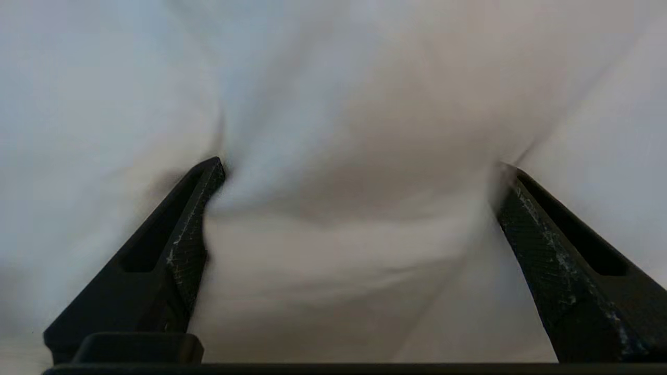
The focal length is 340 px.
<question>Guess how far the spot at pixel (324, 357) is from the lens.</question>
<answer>0.115 m</answer>
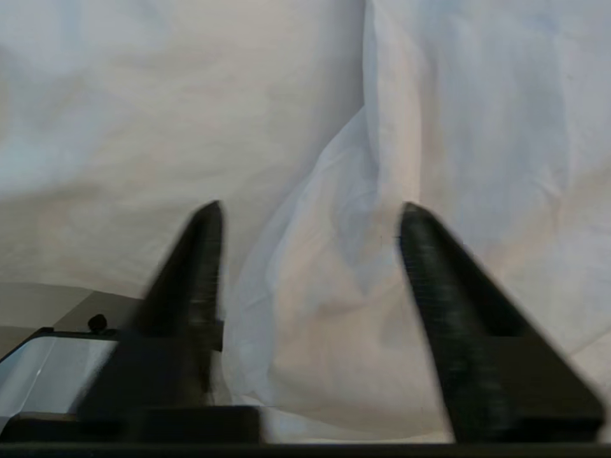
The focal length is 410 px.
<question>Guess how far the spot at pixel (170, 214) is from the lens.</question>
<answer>0.183 m</answer>
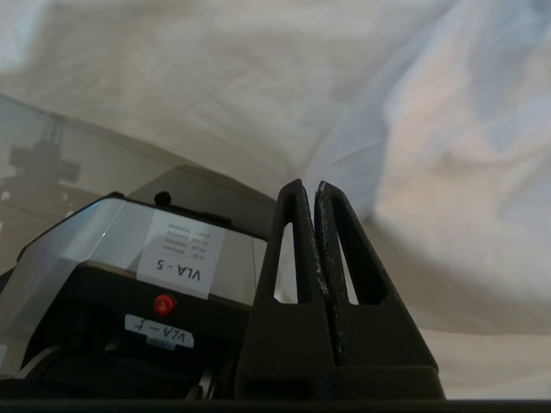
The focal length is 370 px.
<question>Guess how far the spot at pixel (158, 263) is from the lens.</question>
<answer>0.524 m</answer>
